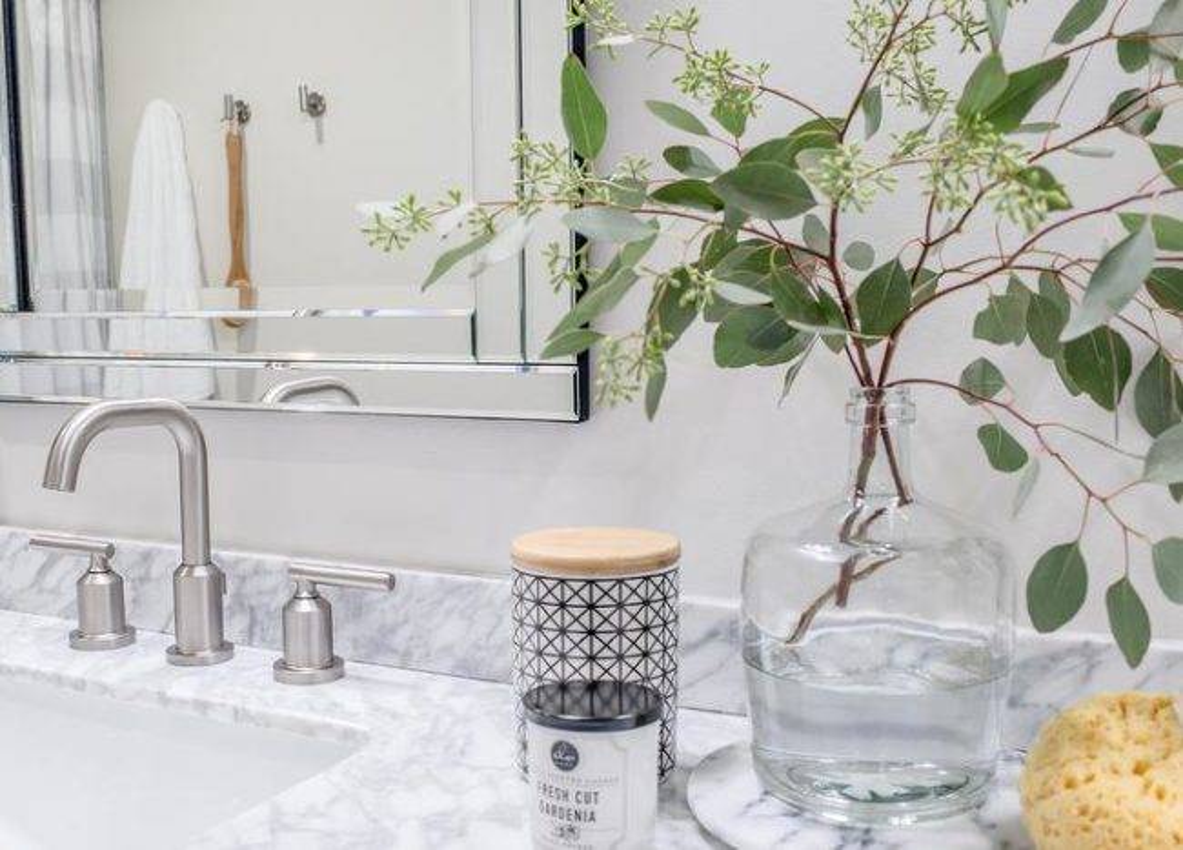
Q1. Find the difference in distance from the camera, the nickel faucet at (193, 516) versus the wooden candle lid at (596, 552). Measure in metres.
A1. Around 0.27 m, I think.

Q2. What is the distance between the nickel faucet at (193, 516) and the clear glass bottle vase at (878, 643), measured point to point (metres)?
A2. I'd say 0.59 m.

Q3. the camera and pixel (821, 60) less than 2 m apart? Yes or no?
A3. yes

